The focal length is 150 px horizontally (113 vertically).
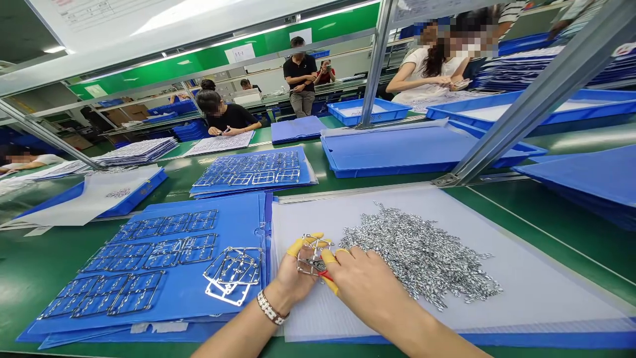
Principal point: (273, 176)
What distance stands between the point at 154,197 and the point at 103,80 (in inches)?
131.53

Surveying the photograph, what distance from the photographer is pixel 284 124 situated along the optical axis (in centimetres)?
116.5

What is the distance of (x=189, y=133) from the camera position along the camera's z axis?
3.03 m

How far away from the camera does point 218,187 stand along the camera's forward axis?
0.64 meters

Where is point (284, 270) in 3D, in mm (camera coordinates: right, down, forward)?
(19, 218, 270)

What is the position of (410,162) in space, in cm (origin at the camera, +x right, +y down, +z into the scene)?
(47.0, -6.5, 53.0)

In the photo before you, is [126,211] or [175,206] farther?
[126,211]

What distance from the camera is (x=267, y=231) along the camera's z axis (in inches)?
16.80

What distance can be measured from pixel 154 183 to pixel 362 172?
3.268 feet

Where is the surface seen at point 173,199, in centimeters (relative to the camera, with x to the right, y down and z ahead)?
(-52.4, 15.5, 80.5)

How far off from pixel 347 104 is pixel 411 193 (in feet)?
3.92

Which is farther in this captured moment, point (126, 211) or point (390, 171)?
point (126, 211)

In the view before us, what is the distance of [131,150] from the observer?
1.24 m

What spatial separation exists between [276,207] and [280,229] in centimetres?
9.1

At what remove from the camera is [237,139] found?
47.06 inches

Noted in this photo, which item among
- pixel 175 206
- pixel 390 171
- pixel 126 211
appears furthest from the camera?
pixel 126 211

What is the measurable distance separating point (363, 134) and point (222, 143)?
0.92m

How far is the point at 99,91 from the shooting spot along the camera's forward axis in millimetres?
2366

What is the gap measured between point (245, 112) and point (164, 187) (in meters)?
0.99

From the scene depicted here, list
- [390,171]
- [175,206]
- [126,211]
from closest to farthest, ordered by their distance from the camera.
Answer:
[390,171]
[175,206]
[126,211]

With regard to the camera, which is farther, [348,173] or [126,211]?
[126,211]

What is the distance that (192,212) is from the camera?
0.53m

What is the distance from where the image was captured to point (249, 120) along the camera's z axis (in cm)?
141.1
